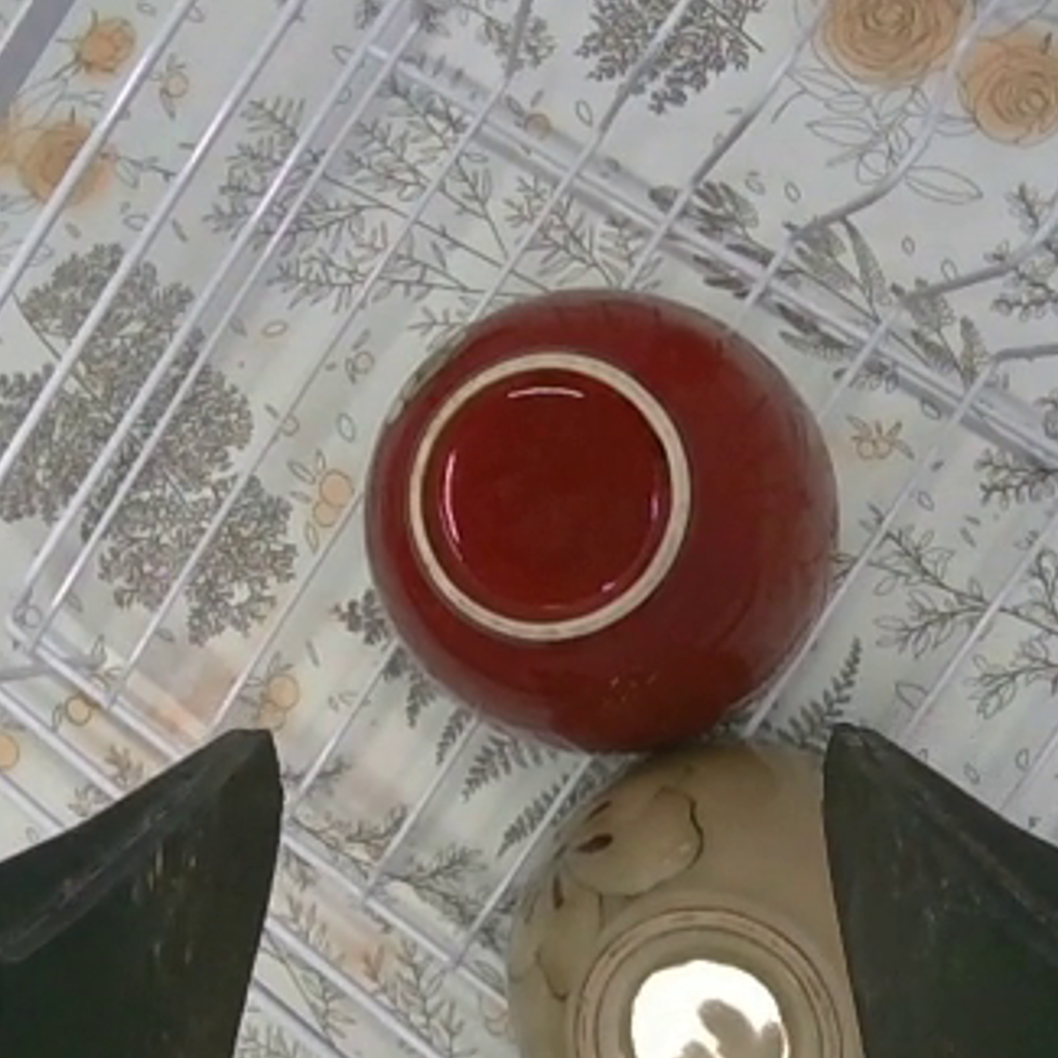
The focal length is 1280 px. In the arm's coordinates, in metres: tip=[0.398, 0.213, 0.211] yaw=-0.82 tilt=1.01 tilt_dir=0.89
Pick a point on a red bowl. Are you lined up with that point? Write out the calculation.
Red bowl: at (600, 496)
Going straight down, the gripper lands at: (702, 757)
Gap right in the image: about -0.015 m
Gap up in the image: about 0.053 m
Image right, in the arm's axes = (cos(yaw), sin(yaw)) = (cos(-0.82), sin(-0.82)) = (0.682, -0.731)
Image up, in the arm's axes = (-sin(yaw), cos(yaw)) = (0.731, 0.682)
Move = gap right * image right + gap up * image up = -0.015 * (0.682, -0.731) + 0.053 * (0.731, 0.682) = (0.029, 0.047) m
New position = tip + move = (0.398, 0.213) + (0.029, 0.047) = (0.427, 0.260) m
Distance to move = sqrt(0.029^2 + 0.047^2) = 0.055 m
Lined up (within 0.02 m)? 0.055 >= 0.02, so no
